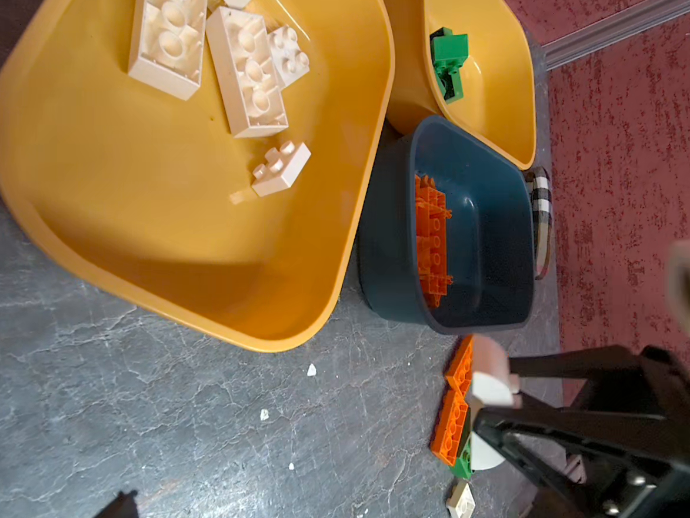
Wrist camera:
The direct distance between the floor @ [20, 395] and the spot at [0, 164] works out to 10 cm.
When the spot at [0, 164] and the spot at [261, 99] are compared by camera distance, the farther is the spot at [261, 99].
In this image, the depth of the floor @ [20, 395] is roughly 17 cm.
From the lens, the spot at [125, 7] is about 21 cm away.
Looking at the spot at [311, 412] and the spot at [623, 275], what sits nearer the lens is the spot at [311, 412].
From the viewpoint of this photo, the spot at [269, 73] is 26 cm away.
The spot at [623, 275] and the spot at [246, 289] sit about 74 cm from each other.
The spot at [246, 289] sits 25 cm from the camera.
